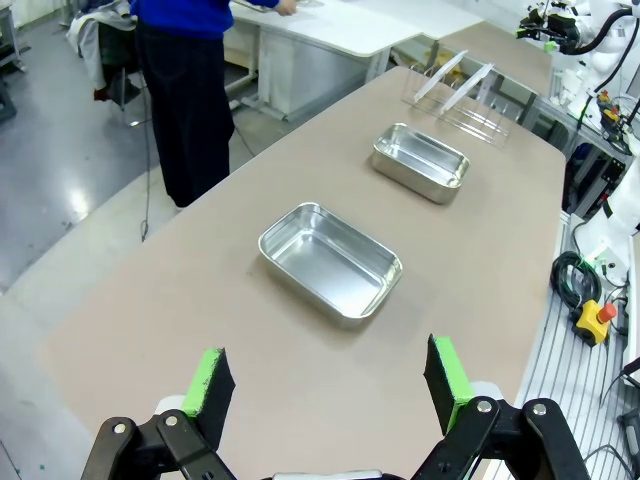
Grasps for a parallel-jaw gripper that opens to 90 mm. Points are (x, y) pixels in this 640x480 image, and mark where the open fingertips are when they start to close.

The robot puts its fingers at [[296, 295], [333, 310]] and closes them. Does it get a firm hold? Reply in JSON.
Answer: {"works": false, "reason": "too_narrow"}

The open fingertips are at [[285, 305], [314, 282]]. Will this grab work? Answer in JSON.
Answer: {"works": true}

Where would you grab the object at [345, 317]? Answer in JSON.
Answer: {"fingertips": [[310, 325], [326, 290]]}

